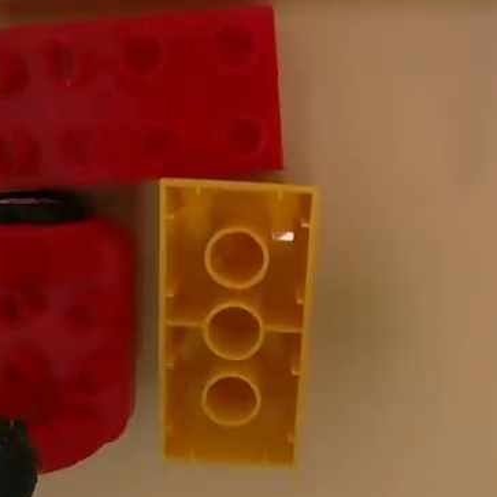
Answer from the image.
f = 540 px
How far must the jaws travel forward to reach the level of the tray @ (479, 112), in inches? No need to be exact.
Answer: 2 in
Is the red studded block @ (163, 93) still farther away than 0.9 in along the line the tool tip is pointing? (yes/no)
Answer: yes
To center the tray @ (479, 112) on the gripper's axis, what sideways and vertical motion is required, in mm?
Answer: right 49 mm; up 48 mm
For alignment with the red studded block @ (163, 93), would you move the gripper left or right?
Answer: left
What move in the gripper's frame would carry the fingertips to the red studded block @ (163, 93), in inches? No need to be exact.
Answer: left 1 in; up 2 in; forward 2 in
